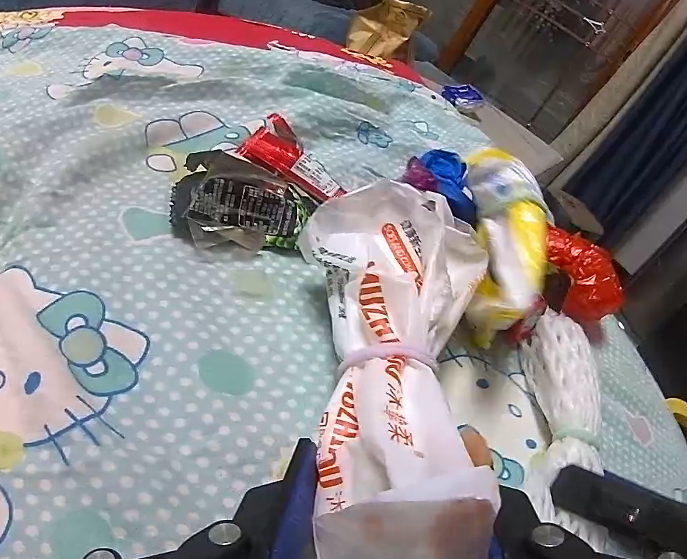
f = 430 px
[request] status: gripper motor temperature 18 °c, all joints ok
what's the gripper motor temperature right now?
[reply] the gripper motor is at 18 °c.
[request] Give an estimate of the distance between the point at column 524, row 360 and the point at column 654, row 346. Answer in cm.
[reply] 129.5
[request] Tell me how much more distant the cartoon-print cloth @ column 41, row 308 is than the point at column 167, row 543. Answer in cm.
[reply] 3.6
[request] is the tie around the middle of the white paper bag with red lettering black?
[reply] no, the tie around that bag is a pale pinkish colour.
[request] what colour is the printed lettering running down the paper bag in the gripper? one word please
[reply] red
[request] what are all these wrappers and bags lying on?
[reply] a patterned cloth with cartoon cats
